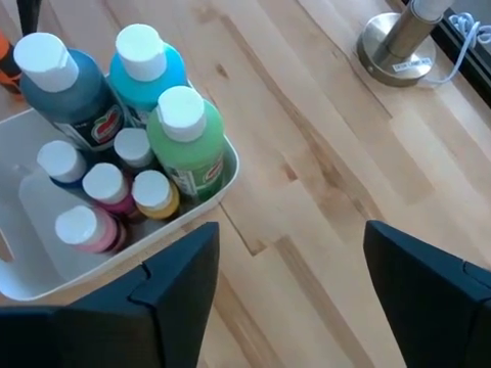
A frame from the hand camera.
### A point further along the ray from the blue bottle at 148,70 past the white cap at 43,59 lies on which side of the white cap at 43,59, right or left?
left

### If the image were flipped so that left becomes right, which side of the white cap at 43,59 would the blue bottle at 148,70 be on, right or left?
left

